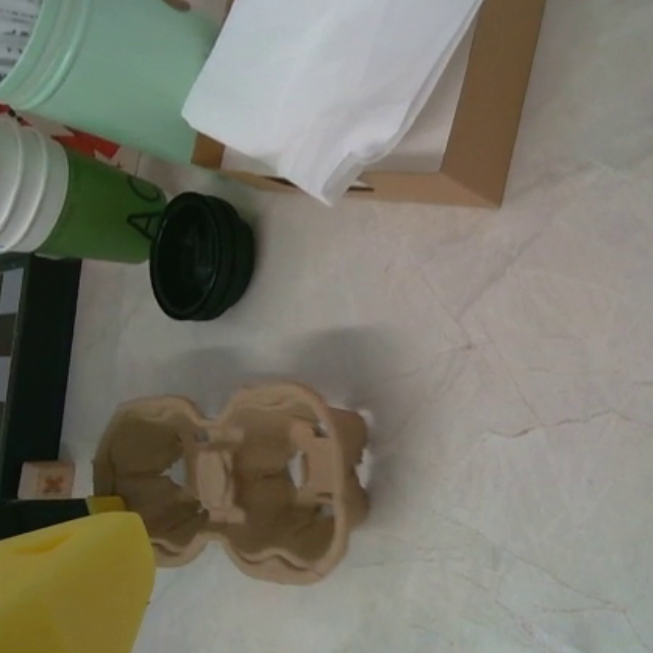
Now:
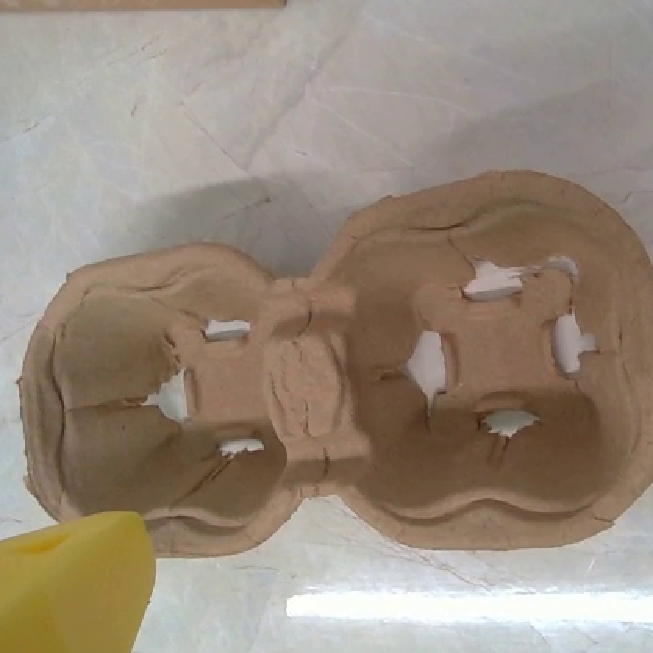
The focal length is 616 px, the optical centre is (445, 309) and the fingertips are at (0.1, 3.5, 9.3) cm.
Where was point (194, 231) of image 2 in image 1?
[414, 361]
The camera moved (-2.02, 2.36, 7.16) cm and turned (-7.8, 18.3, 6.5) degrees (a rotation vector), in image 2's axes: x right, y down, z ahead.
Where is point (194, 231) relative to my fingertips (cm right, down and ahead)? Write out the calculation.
In image 1: (414, 361)
Lens distortion: small
With the camera's turn undone = (414, 361) rotated by (7.8, -18.3, -6.5) degrees = (209, 292)
Parallax in y = 292 - 231 = 61 px
Pixels from centre = 292 - 309 = -17 px
Depth = (focal length · move down - pixels from centre · move ahead) / parallax = (616 · 2.36 - (-17) · 7.16) / 61 = (1453.76 - (-121.72)) / 61 = 1575.48 / 61 = 25.8 cm
Right of the camera = (x - centre x) · depth / focal length = (194 - 445) · 25.8 / 616 = -10.5 cm
Down from the camera = (y - centre y) · depth / focal length = (231 - 309) · 25.8 / 616 = -3.3 cm
Offset = (right, down, depth) - fingertips = (-10.5, -3.3, 25.8) - (0.1, 3.5, 9.3) = (-10.6, -6.8, 16.5) cm
Between the fingers? no
